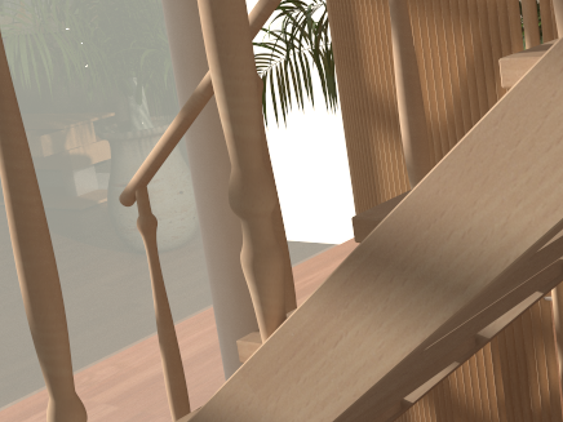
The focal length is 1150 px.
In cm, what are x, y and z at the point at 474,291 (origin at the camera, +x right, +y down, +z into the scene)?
(19, 8, 110)

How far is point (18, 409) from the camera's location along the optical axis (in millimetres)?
4620

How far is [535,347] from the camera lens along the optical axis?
2.41m

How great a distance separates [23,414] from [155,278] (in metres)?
1.89

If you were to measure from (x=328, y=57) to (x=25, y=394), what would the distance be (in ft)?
5.98

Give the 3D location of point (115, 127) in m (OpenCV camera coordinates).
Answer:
(-0.71, -0.36, 5.01)

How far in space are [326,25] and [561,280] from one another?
269 cm

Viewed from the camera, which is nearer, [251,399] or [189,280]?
[251,399]

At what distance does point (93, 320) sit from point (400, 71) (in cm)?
302

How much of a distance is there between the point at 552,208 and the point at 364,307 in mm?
260

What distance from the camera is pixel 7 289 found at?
15.2 feet

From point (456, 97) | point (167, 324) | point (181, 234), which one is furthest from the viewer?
point (181, 234)

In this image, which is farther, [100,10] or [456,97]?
[100,10]

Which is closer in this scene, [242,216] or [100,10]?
[242,216]

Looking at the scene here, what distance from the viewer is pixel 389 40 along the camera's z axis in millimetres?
2532

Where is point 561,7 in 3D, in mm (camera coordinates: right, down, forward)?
(243, -178, 975)

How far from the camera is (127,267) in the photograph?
510 centimetres

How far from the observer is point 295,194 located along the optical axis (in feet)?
19.5

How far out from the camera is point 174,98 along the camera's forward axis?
5269mm

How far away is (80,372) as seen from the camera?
16.1 ft

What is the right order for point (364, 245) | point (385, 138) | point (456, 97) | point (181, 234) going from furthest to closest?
1. point (181, 234)
2. point (385, 138)
3. point (456, 97)
4. point (364, 245)

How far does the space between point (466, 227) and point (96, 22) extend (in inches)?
158

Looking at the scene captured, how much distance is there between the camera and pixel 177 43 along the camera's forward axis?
2975 millimetres
